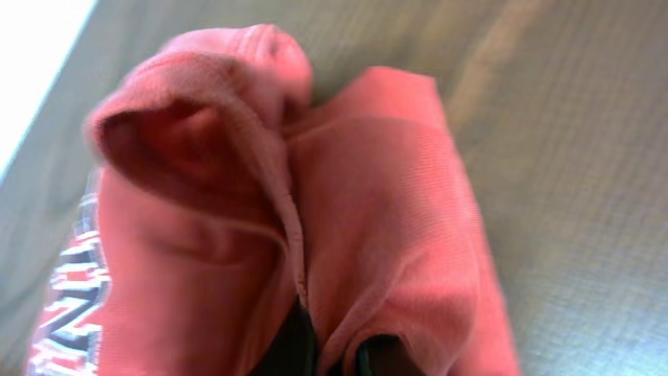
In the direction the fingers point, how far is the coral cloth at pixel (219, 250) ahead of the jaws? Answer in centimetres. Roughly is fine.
5 centimeters
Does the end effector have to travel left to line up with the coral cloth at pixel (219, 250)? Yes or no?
yes
